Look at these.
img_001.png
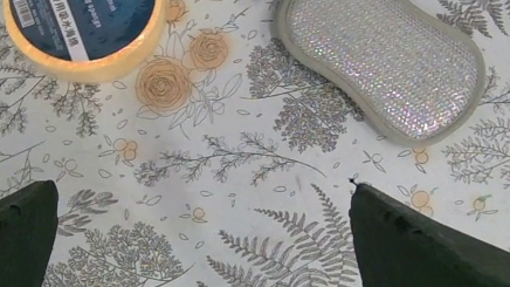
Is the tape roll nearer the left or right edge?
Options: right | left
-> left
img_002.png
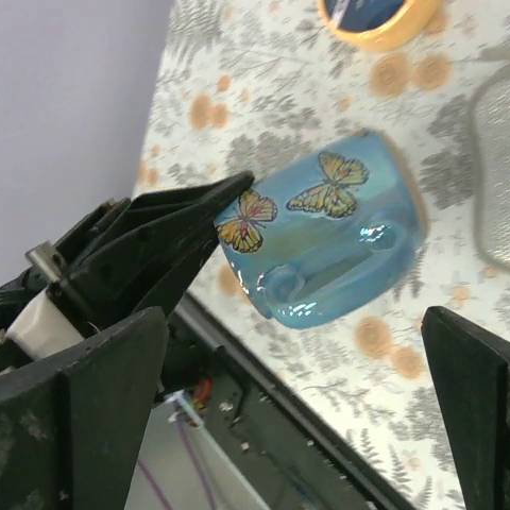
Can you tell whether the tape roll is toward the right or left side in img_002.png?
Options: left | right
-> right
